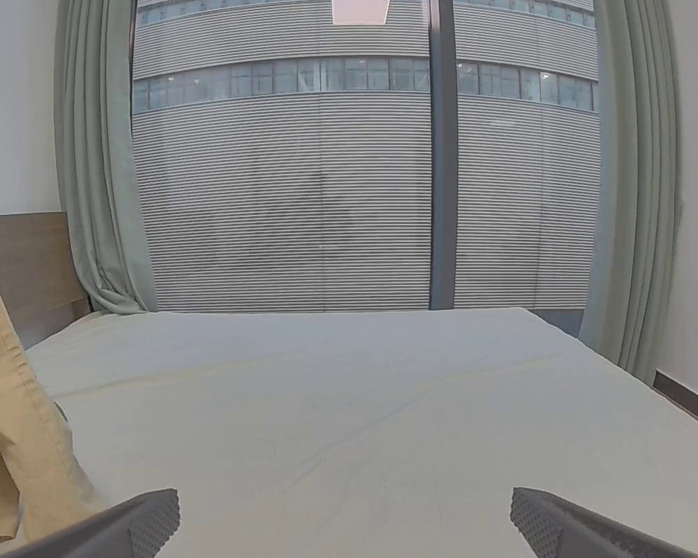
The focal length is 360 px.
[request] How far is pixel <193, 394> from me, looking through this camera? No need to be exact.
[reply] About 0.7 m.
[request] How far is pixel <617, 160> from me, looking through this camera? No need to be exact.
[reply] About 1.2 m.
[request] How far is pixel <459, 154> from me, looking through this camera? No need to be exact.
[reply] About 1.4 m.
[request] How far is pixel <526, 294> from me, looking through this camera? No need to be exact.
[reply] About 1.5 m.
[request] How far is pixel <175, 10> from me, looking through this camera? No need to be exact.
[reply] About 1.3 m.
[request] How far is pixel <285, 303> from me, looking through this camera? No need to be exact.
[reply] About 1.6 m.
